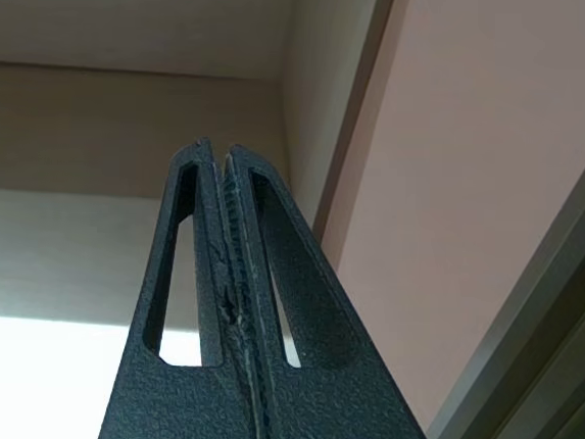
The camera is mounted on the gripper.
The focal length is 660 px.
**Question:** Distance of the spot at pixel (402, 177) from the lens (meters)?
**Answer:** 0.670

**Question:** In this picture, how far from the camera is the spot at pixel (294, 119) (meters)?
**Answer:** 1.184

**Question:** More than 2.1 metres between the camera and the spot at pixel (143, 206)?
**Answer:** No

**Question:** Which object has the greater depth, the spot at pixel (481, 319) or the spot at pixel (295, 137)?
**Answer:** spot at pixel (295, 137)

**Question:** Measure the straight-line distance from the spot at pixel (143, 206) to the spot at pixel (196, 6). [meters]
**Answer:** 0.436

